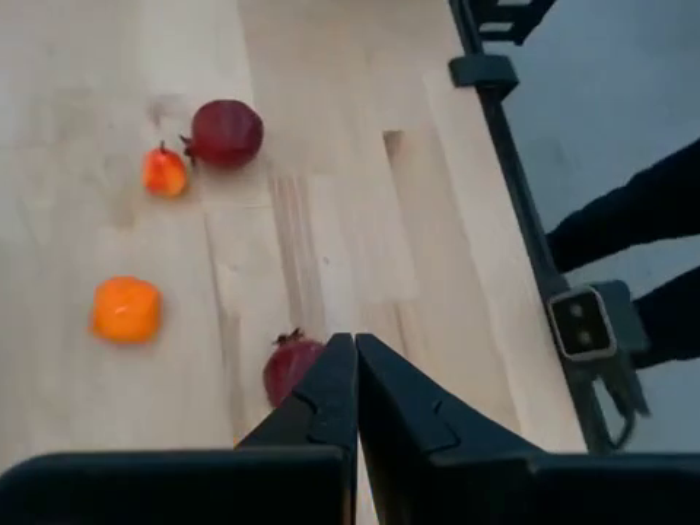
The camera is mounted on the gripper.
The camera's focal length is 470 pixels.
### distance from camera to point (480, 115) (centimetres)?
Estimated at 40.1 centimetres.

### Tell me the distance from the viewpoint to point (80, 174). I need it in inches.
Roughly 12.1 inches from the viewpoint.

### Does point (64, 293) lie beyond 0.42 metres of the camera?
No

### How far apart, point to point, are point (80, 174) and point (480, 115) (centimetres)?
About 31.1 centimetres.

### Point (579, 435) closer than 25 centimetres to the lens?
No

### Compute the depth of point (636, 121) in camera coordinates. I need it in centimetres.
Maybe 152.8 centimetres.

